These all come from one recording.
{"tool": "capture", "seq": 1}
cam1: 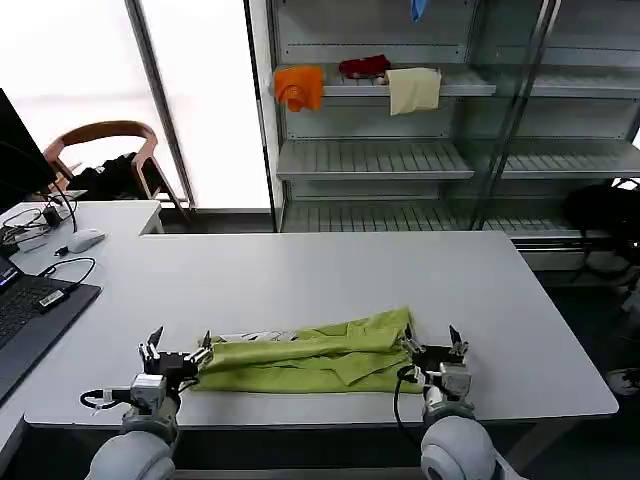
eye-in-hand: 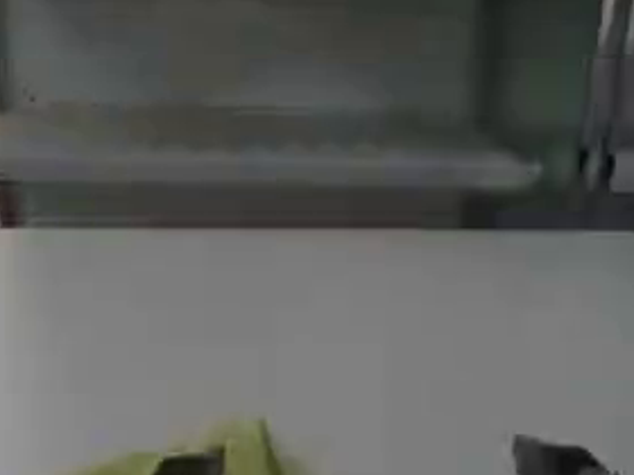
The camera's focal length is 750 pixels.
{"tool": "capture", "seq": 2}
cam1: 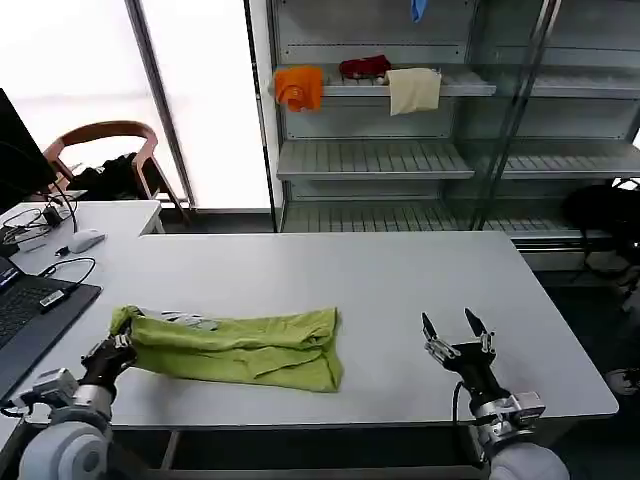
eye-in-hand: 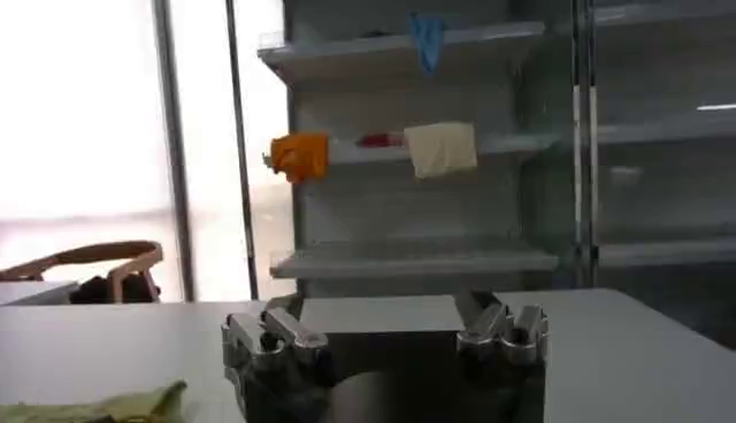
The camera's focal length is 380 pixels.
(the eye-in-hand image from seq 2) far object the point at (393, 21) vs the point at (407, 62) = The point at (393, 21)
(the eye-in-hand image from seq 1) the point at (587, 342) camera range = 44.7 cm
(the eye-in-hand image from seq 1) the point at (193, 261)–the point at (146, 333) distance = 12.4 cm
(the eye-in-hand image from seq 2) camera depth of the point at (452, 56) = 127.4 cm
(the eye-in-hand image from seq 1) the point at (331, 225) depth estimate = 153.8 cm
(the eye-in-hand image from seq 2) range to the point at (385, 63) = 132.3 cm
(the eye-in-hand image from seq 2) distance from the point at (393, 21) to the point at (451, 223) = 84.5 cm
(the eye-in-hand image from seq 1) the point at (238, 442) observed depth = 31.3 cm
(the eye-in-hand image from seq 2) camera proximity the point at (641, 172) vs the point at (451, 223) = The point at (641, 172)
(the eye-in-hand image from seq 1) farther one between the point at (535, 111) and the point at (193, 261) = The point at (535, 111)
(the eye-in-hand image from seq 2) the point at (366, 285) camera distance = 155.5 cm
